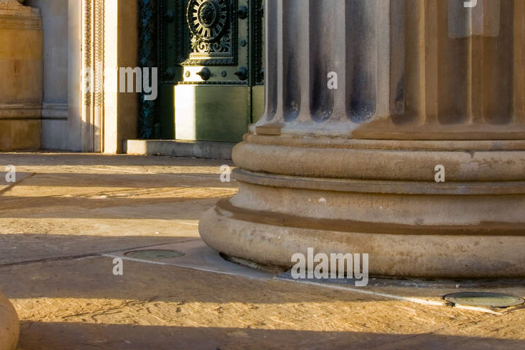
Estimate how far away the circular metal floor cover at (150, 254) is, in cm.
575.4
